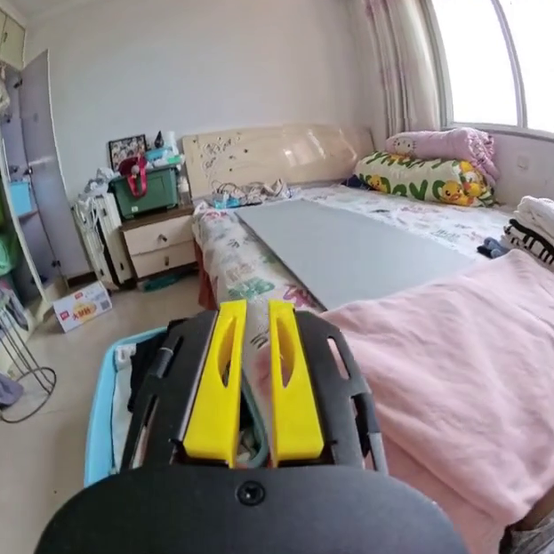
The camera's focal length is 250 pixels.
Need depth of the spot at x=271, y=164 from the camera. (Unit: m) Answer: 3.072
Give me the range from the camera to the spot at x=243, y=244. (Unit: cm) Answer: 121.1
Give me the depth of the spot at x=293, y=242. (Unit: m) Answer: 1.079
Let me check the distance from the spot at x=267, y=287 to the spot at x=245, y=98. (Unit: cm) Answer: 309.5
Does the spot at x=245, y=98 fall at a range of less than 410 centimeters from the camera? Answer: yes
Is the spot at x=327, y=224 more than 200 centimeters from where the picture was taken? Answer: no
